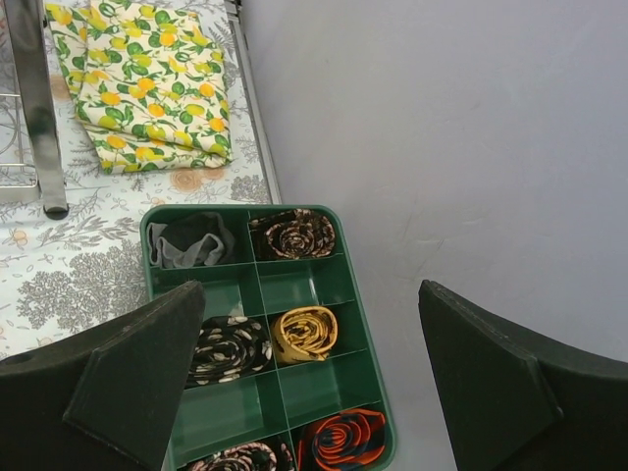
How far to the left or right of where the gripper is pointing is the green compartment tray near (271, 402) in cm? A rough figure will do. Answer in a sentence. Compared with the fingertips, the green compartment tray sits off to the side by 5 centimetres left.
Is the lemon-print cloth near (123, 151) on the gripper's right or left side? Answer in a sentence. Compared with the jaws, the lemon-print cloth near (123, 151) is off to the left.
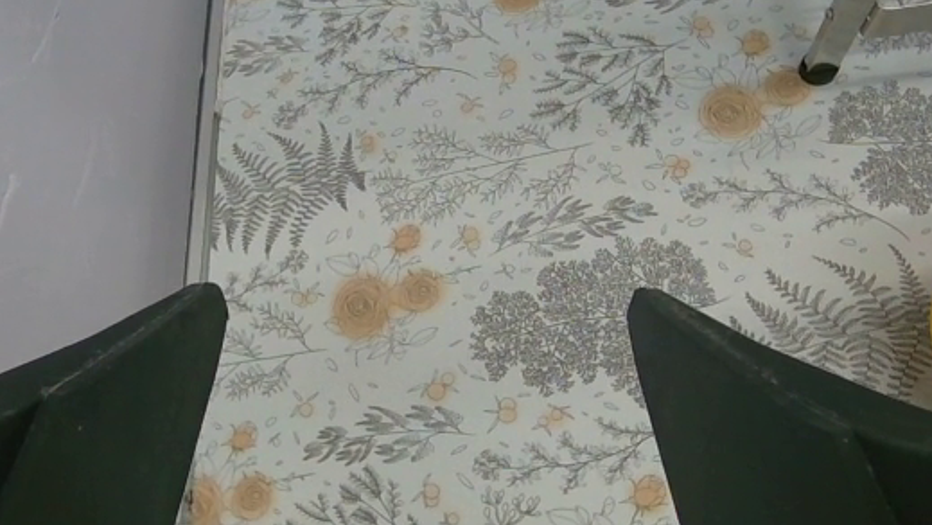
How far to the left or right of where the gripper is pointing is the dish rack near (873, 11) in cm? A rough figure will do. Answer in a sentence. Compared with the fingertips, the dish rack sits off to the side by 25 centimetres right.
